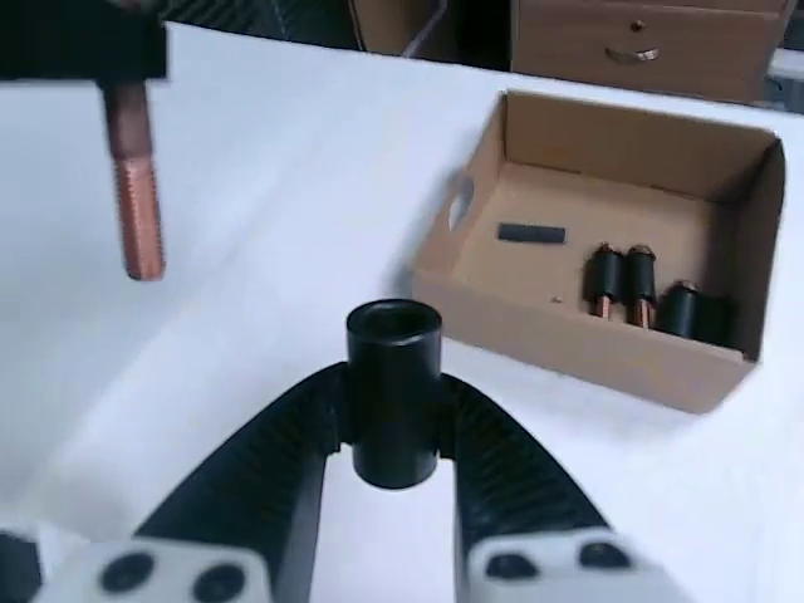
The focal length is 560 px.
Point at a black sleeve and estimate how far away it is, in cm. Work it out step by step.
Position in the image: (392, 378)
Edge pixels: (384, 301), (398, 488)
Size in the image = √((398 − 384)² + (488 − 301)²) = 188 px
Real size ≈ 4.6 cm
Depth = focal length × real size / size in the image = 560 × 4.6 / 188 = 13.7 cm
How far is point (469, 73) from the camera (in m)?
0.574
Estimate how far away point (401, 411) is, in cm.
13.1
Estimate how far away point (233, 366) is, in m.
0.404
